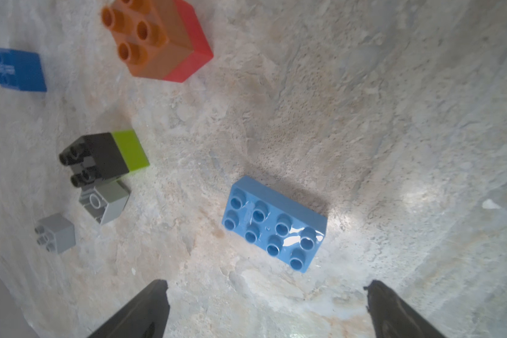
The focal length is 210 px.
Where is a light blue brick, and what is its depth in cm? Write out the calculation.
Location: (273, 224)
Edges: (228, 200), (319, 248)
Size in the image = √((319 - 228)² + (248 - 200)²) = 103 px
True size ≈ 6.4 cm
Distance = focal length · true size / size in the image = 210 · 6.4 / 103 = 13.0 cm
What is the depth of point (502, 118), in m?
0.10
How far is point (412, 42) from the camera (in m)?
0.10
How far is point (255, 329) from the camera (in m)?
0.19
